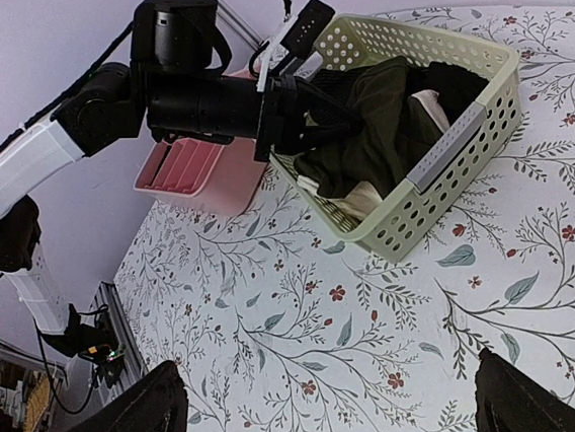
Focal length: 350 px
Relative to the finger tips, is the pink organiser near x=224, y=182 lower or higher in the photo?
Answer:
higher
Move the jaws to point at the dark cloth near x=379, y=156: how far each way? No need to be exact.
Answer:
right 2 in, up 0 in
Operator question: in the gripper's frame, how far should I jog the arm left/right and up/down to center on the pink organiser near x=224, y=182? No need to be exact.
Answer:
left 5 in, down 3 in
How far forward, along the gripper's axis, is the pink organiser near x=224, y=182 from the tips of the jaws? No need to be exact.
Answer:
14 in
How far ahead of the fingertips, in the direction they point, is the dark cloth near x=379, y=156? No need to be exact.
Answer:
9 in
